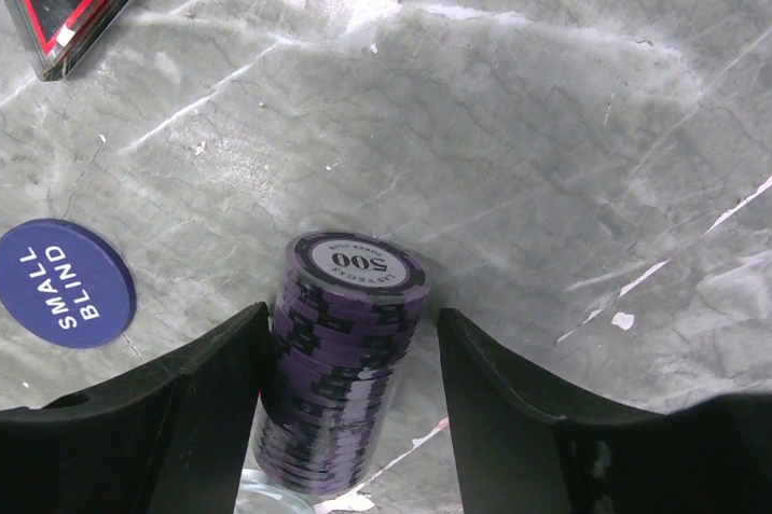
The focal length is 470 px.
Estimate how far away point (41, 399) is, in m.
0.181
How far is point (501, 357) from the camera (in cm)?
9.9
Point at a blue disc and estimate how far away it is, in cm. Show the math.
Location: (60, 275)
Endpoints: (10, 231), (116, 337)
Span in pixels = sqrt((116 - 10)**2 + (337 - 231)**2) = 150 px
Actual span ~ 4.8 cm
Depth = focal length * actual span / span in pixels = 470 * 4.8 / 150 = 15.0 cm
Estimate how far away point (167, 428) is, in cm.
7.6
